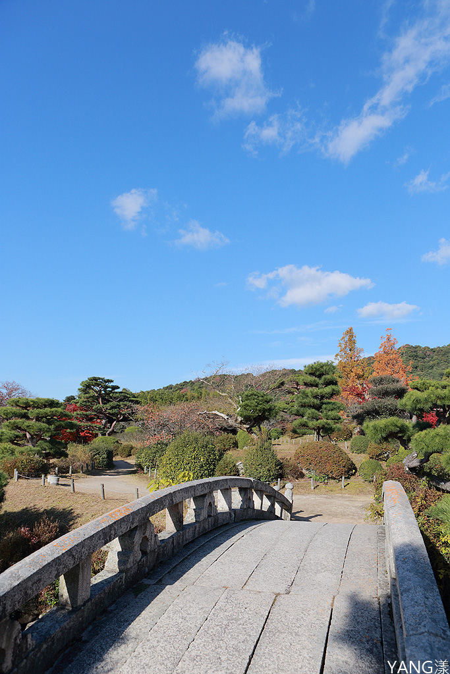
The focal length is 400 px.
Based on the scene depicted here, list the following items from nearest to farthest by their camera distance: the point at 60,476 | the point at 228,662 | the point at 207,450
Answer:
the point at 228,662
the point at 207,450
the point at 60,476

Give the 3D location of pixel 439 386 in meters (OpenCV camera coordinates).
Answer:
(5.32, 1.24, 9.84)

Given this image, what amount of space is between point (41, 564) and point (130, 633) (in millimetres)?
886

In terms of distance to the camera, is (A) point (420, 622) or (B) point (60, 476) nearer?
(A) point (420, 622)

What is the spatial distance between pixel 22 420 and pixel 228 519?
829 inches

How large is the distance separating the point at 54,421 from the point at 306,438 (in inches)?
771

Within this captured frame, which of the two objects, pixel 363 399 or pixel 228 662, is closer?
pixel 228 662

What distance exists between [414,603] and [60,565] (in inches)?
88.9

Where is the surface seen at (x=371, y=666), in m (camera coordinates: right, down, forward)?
(0.90, 2.03, 2.44)

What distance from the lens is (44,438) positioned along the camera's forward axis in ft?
80.7

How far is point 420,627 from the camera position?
203cm

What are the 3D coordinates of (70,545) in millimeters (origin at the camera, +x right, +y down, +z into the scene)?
(-1112, 1505, 2857)

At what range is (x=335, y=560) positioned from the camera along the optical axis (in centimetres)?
435

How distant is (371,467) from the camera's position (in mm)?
19859

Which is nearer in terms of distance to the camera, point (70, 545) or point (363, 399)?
point (70, 545)

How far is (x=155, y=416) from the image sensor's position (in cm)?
2919

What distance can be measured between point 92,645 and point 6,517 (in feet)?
49.1

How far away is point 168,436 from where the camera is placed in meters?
26.5

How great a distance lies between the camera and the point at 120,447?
33.9 metres

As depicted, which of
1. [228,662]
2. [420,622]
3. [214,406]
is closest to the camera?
[420,622]

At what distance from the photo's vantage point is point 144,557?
12.6 feet

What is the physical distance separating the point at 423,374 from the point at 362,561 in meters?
50.2

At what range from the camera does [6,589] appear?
2.25 metres
